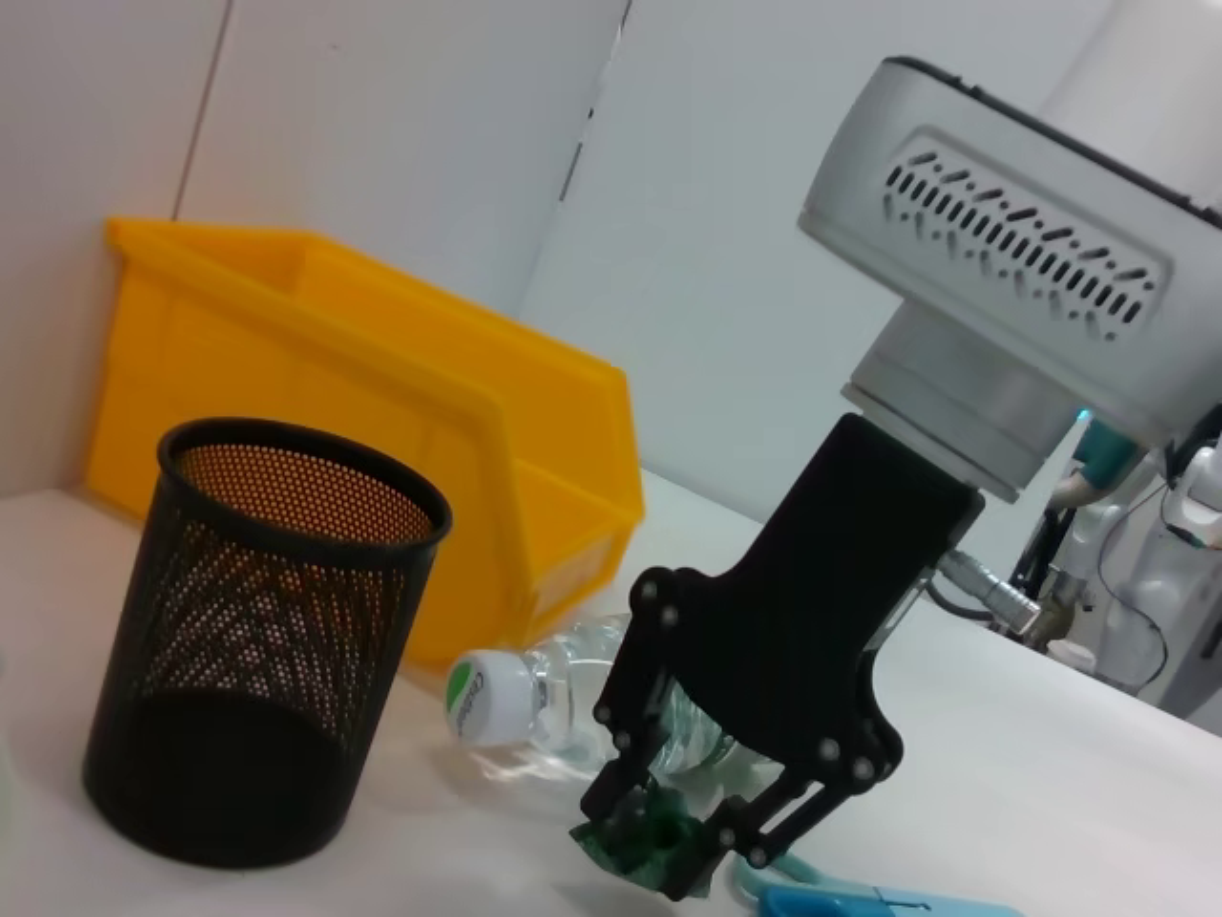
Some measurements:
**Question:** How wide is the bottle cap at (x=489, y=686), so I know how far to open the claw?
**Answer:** 1.2 inches

